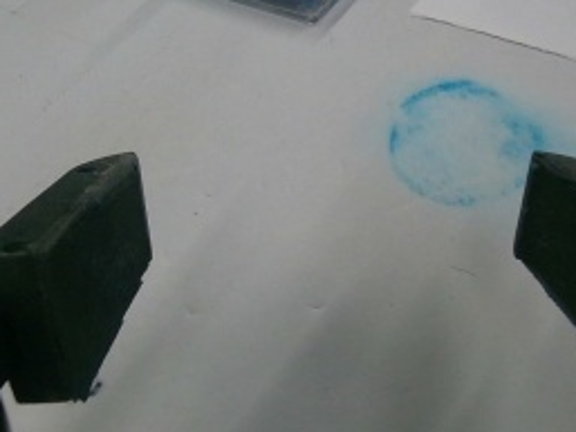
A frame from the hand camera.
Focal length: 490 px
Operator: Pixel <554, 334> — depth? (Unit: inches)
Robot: Looks like 4.5 inches.
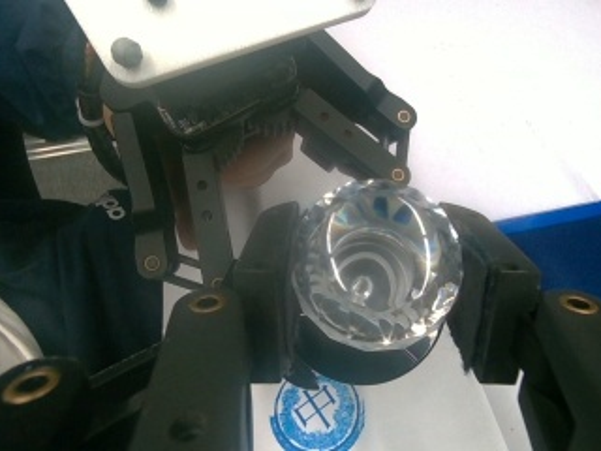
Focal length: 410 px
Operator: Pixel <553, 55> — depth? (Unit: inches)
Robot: Looks like 13.1 inches.
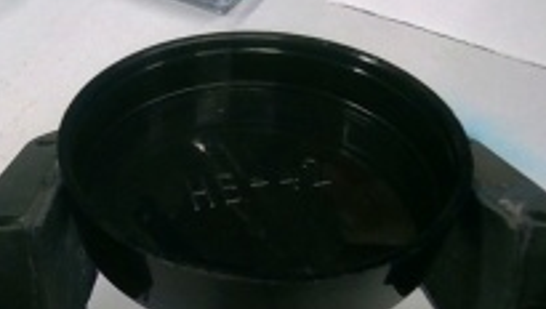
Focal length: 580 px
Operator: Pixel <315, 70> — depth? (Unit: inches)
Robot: Looks like 3.4 inches.
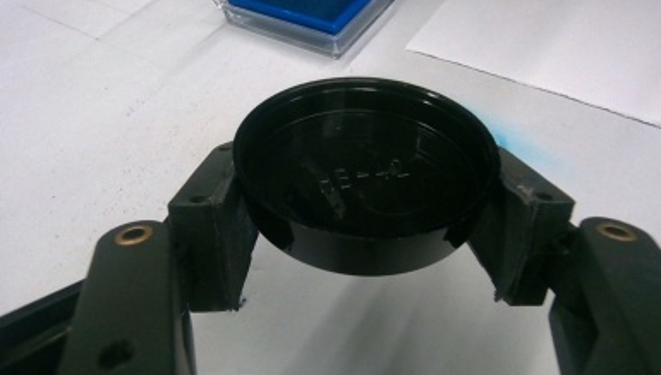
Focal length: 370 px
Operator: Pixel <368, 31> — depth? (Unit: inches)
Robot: Looks like 8.4 inches.
